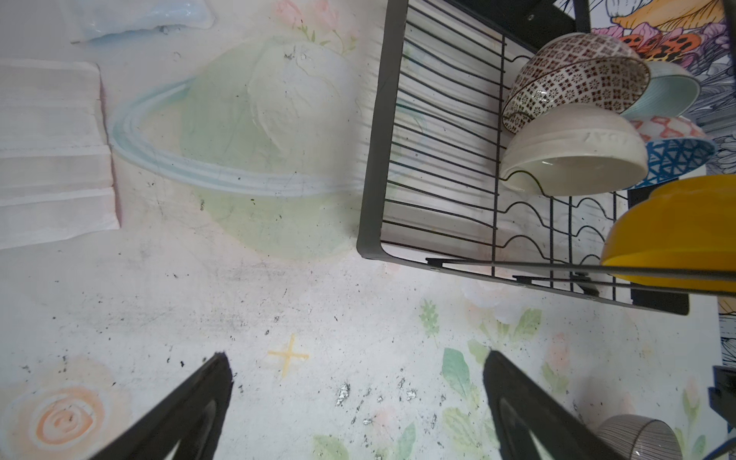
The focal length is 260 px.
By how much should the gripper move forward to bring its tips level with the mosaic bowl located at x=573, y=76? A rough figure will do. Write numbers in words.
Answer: Twenty centimetres.
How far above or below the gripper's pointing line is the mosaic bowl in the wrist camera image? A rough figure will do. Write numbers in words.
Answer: Up nine centimetres.
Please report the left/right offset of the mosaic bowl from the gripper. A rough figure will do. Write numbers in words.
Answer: Right twenty centimetres.
